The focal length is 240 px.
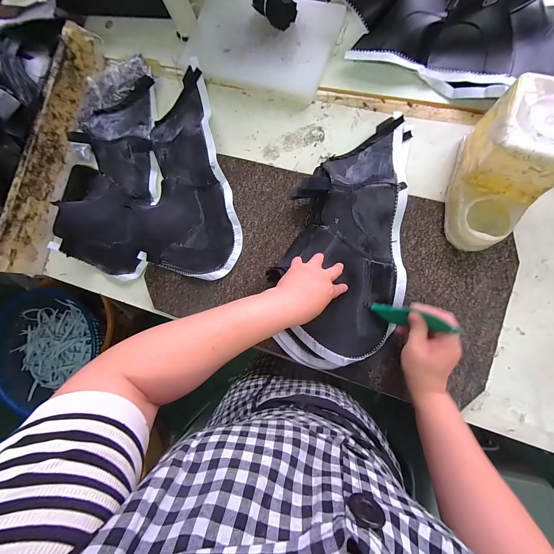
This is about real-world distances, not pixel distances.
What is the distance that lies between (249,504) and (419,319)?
0.983 feet

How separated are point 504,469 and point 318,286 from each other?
89.7 centimetres

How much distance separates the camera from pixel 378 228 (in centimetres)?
41.1

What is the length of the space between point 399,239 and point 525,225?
201mm

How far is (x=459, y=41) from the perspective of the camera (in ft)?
1.417

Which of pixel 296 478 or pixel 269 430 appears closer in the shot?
pixel 296 478

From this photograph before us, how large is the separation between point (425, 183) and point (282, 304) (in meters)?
0.358

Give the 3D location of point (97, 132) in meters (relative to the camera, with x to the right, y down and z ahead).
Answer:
(-0.383, -0.309, 0.513)

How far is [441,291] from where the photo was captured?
40.7 cm

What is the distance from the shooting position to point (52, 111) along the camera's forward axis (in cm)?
50.7

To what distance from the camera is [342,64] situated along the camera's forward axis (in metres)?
0.485

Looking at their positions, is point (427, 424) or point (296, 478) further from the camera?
point (427, 424)

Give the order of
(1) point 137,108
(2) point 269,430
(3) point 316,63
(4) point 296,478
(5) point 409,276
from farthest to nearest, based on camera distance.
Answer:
(1) point 137,108
(3) point 316,63
(5) point 409,276
(2) point 269,430
(4) point 296,478

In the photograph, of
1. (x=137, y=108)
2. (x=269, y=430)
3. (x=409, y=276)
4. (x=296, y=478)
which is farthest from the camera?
(x=137, y=108)

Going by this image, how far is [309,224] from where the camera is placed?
1.441 ft

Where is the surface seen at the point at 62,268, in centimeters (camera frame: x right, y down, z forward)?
(-50.4, -2.0, 56.5)

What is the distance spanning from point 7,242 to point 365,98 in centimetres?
77.5

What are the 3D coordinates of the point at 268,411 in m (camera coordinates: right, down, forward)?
(-0.011, 0.175, 0.312)

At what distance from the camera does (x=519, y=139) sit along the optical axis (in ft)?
0.982

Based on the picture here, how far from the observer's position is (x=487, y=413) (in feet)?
1.314

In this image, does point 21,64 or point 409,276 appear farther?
point 21,64

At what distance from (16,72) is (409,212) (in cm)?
83.5

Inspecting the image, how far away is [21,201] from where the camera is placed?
1.634 feet
